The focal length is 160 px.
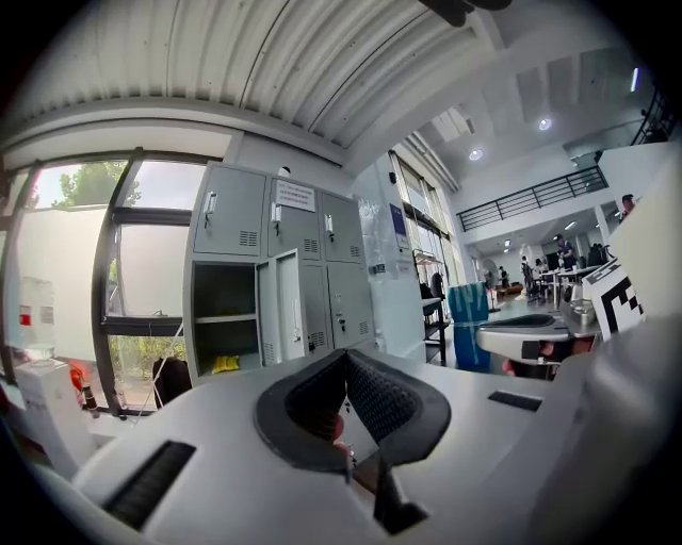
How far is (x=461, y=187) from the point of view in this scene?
200.25 inches

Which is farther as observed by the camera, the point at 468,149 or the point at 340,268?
the point at 468,149

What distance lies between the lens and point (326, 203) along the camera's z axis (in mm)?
886

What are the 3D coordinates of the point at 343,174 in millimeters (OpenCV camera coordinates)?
(18, -1154, 1723)

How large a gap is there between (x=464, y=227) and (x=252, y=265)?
7.06m

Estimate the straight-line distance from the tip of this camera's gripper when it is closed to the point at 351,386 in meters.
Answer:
0.03

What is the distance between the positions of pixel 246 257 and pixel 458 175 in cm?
765.9

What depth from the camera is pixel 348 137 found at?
152.4 cm

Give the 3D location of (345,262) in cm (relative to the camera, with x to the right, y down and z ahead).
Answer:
(2.0, -5.2, 88.5)

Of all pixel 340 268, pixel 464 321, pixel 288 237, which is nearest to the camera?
pixel 288 237

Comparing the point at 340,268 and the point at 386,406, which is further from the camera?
the point at 340,268

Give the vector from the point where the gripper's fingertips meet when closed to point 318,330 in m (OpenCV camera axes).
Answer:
(-0.117, 0.215, 0.594)

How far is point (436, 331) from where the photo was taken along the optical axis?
68.28 inches

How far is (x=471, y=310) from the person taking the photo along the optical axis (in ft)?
4.46

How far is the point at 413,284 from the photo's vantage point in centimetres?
117.1

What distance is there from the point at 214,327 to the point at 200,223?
0.58m

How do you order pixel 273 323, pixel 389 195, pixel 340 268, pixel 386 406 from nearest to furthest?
pixel 386 406, pixel 273 323, pixel 340 268, pixel 389 195

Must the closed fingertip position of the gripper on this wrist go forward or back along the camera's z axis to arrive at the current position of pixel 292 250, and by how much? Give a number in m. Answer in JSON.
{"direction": "forward", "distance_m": 0.376}

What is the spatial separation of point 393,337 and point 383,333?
0.310 ft

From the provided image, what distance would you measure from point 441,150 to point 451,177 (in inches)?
43.86

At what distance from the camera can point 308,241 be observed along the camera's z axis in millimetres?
769

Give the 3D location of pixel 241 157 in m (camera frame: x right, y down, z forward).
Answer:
(-0.822, -0.942, 1.022)

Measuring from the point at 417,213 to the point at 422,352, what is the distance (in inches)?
128.26

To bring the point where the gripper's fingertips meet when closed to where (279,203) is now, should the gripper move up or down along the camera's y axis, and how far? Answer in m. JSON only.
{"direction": "up", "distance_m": 0.380}

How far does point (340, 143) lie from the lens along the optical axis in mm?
1590

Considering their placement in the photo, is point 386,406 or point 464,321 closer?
point 386,406

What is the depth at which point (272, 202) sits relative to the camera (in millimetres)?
688
